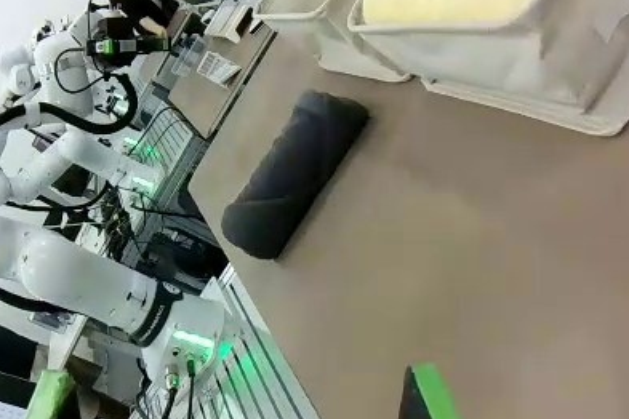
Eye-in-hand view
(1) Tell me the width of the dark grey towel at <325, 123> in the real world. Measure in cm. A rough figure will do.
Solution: Something like 8 cm.
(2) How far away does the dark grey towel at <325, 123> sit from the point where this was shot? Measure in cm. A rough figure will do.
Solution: About 64 cm.
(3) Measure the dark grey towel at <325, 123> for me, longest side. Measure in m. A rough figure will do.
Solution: close to 0.21 m
